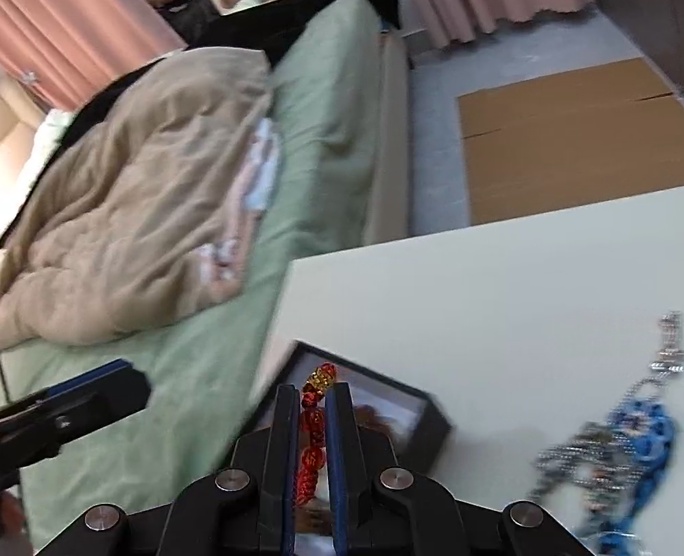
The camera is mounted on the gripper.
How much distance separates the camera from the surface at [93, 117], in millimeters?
754
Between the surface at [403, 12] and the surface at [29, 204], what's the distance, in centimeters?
141.7
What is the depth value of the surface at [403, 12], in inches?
54.5
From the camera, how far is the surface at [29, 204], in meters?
0.747
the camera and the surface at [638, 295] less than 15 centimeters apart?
Nope
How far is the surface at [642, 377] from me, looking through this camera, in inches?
7.9
